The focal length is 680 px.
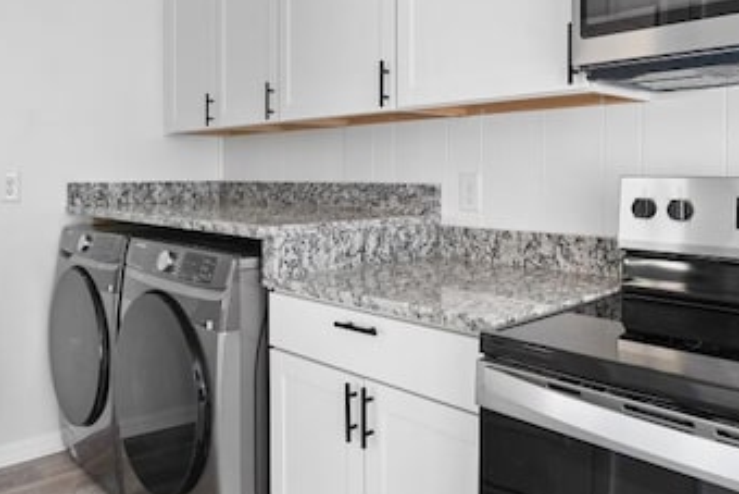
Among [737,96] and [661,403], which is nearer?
[661,403]

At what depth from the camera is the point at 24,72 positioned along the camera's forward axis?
2673 mm

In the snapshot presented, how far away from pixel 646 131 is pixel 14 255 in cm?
239

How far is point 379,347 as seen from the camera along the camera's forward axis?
1504mm

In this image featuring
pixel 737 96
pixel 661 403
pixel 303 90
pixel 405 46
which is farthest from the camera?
pixel 303 90

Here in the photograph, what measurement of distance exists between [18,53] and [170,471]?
1780 millimetres

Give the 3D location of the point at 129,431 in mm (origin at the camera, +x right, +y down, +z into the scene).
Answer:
(-763, 576, 2210)

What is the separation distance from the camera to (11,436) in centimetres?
279

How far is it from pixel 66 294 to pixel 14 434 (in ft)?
2.17

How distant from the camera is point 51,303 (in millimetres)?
2777

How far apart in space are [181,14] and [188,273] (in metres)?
1.50

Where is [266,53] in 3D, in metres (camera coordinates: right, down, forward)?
(-0.37, -0.69, 2.33)

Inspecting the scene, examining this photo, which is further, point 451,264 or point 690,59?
point 451,264

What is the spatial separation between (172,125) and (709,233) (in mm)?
2303

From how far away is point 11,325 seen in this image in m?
2.75

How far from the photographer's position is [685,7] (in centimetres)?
118

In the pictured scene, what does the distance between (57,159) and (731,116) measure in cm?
249

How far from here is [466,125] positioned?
2060mm

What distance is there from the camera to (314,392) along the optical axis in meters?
1.68

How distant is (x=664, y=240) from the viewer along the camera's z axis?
4.77 ft

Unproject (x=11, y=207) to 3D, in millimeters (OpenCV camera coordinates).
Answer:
(-1442, -164, 2697)

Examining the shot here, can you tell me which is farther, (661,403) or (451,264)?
(451,264)

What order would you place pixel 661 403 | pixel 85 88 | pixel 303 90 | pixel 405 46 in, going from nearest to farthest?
pixel 661 403
pixel 405 46
pixel 303 90
pixel 85 88
